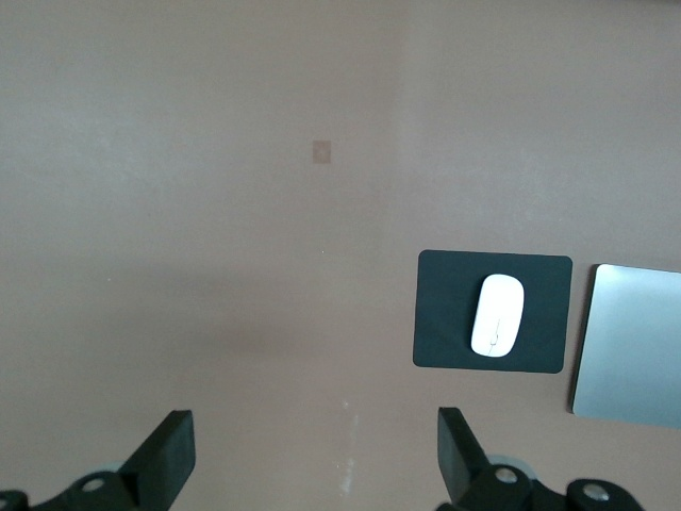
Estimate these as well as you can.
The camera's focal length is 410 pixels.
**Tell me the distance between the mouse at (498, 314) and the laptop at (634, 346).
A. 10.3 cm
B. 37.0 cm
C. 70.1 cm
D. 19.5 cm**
D

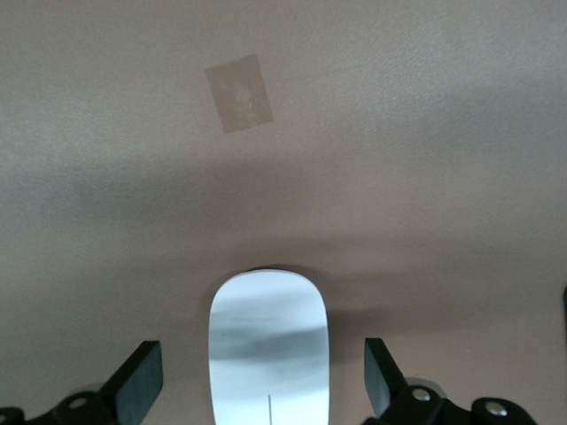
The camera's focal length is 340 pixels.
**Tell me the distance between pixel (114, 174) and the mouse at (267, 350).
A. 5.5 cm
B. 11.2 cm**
B

